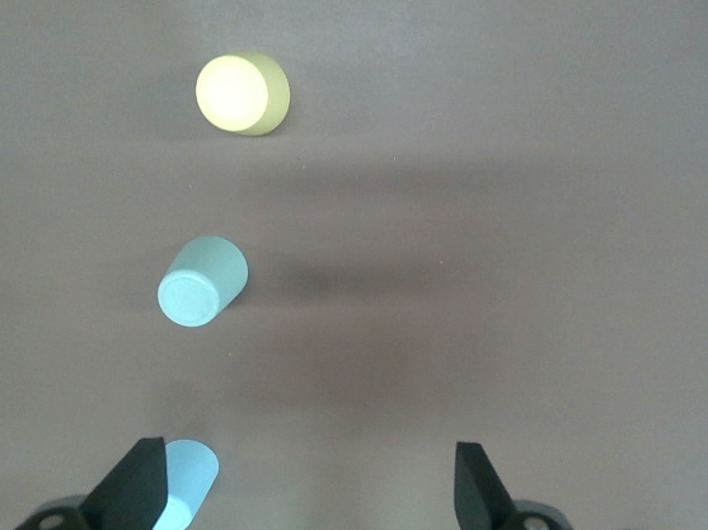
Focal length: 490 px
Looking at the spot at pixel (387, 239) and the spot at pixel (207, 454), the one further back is the spot at pixel (207, 454).
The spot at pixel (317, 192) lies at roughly 49.2 centimetres from the camera.
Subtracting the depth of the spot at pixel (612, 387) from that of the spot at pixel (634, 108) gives -9.8 centimetres.
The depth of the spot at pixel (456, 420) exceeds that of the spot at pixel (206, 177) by 9.2 centimetres.
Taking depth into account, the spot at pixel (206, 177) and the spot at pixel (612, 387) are 50.5 centimetres apart.
